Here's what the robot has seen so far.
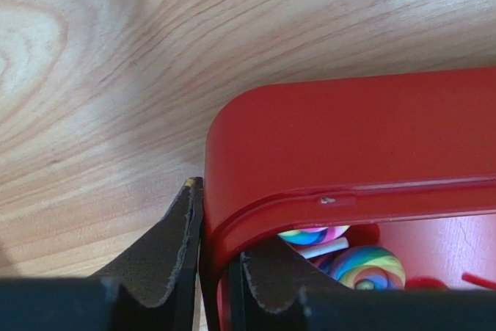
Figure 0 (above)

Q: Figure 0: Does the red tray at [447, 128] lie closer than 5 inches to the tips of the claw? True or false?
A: True
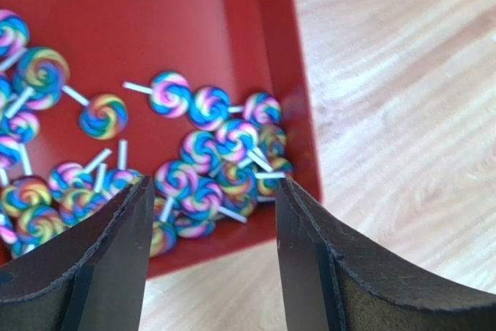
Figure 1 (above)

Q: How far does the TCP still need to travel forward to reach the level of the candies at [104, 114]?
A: The candies at [104, 114] is 4.3 inches ahead.
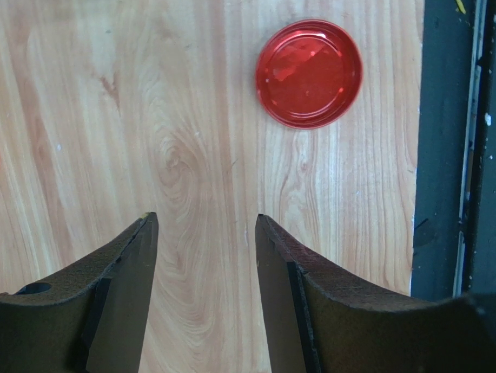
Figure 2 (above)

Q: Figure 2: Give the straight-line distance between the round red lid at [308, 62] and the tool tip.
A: Distance is 5.2 inches.
